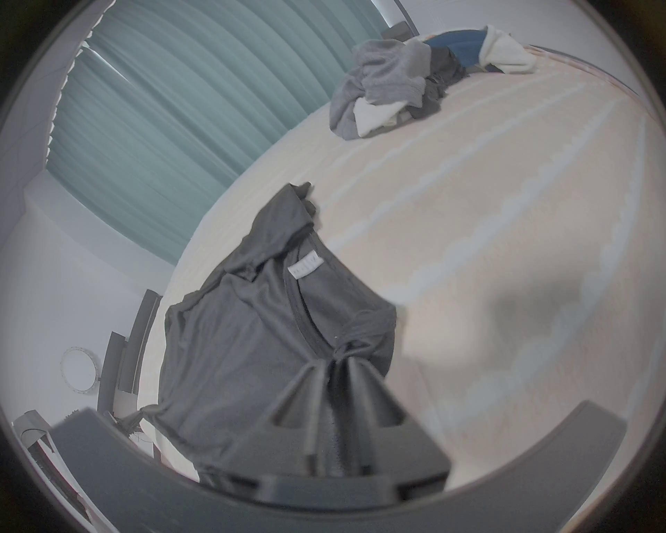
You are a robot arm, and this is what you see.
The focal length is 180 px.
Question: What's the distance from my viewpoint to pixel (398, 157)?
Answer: 18.1 cm

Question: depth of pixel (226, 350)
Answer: 18.3 cm

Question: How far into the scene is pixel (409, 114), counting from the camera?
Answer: 20.7 cm

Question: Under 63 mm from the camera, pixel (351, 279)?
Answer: no

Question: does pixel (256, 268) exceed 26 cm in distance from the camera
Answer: no

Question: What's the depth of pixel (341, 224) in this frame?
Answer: 17.7 cm

